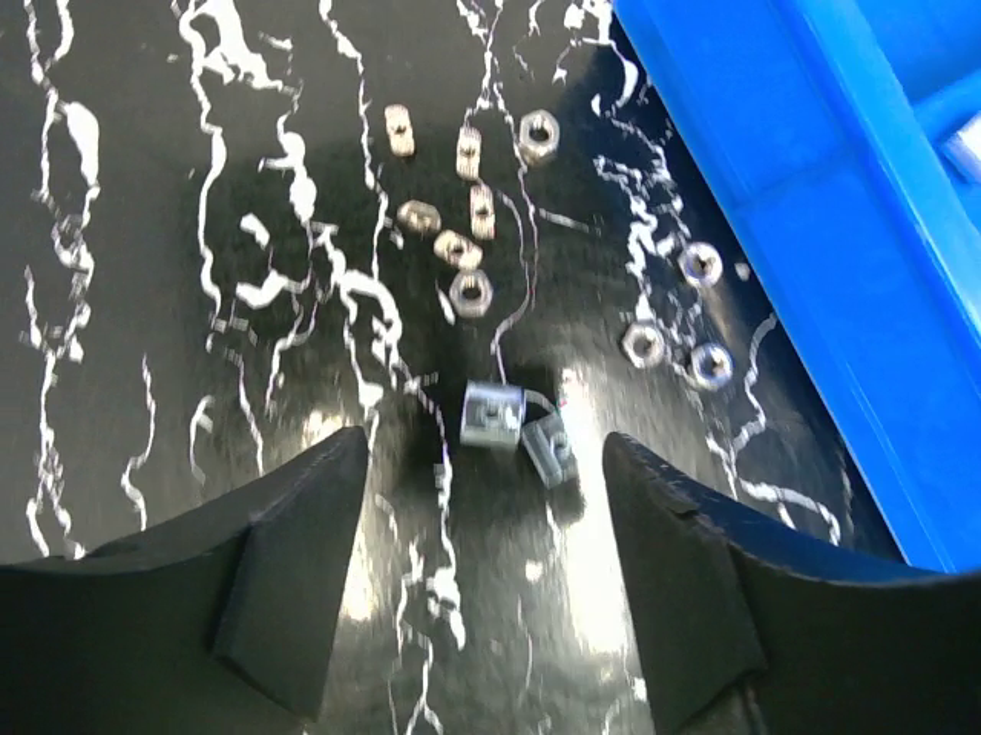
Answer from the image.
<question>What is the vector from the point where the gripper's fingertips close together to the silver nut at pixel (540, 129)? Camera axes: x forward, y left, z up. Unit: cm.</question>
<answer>5.1, -1.8, 10.1</answer>
